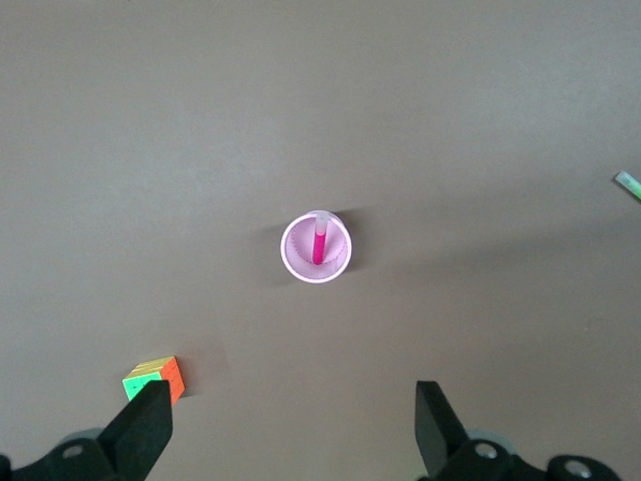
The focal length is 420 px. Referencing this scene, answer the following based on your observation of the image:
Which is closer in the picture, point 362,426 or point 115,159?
point 115,159

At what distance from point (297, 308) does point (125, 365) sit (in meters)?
0.300

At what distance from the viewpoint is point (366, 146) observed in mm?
604

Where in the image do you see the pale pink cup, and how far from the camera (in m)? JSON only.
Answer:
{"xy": [317, 247], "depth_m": 0.585}

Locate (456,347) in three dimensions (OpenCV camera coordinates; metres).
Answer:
(0.211, 0.165, 0.639)

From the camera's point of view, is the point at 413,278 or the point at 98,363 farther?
the point at 98,363

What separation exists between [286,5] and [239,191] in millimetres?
266

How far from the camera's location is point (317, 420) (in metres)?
0.666

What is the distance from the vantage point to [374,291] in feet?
2.075

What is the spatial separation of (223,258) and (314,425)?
308mm

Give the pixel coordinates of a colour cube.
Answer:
(154,376)

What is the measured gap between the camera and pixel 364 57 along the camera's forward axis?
0.587 m

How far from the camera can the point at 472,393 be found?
25.54 inches

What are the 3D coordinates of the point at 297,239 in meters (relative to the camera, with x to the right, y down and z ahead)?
(-0.033, -0.001, 0.612)

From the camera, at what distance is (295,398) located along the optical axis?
2.173 ft

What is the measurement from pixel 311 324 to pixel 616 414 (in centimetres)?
50.1

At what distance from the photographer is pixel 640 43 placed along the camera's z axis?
0.570 m

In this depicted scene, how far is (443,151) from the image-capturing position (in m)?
0.600

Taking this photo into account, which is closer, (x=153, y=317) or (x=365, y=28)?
(x=365, y=28)
